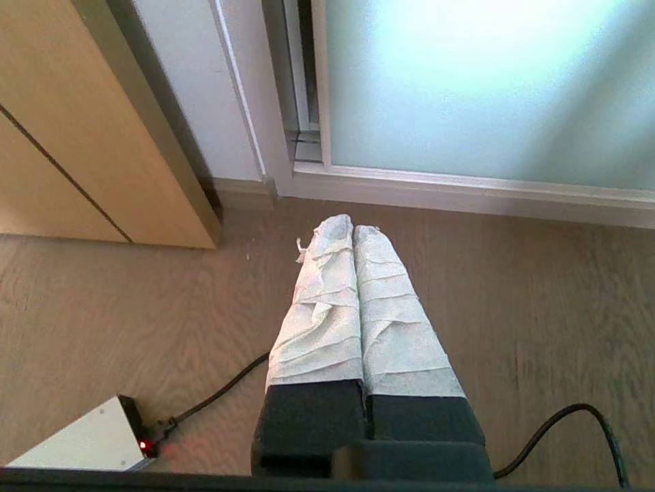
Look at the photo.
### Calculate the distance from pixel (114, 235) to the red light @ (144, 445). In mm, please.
About 344 mm apart.

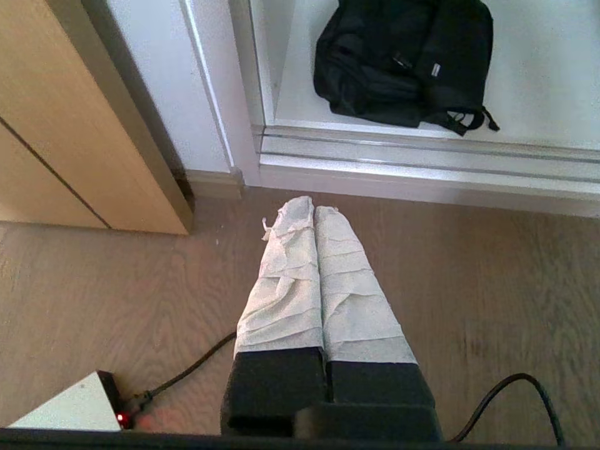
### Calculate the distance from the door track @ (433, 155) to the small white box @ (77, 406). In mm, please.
About 743 mm apart.

